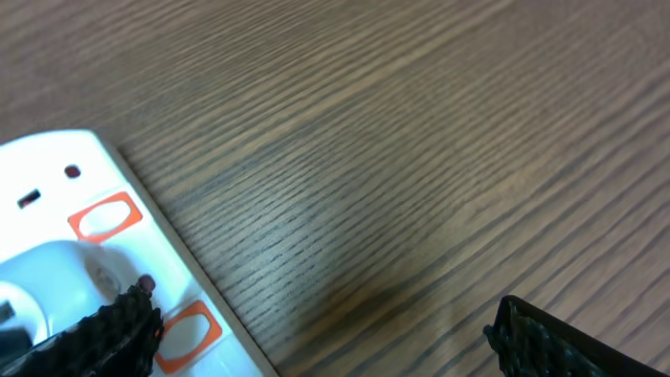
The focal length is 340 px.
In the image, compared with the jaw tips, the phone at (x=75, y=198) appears higher.
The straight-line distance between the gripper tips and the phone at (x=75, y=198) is 108 millimeters.
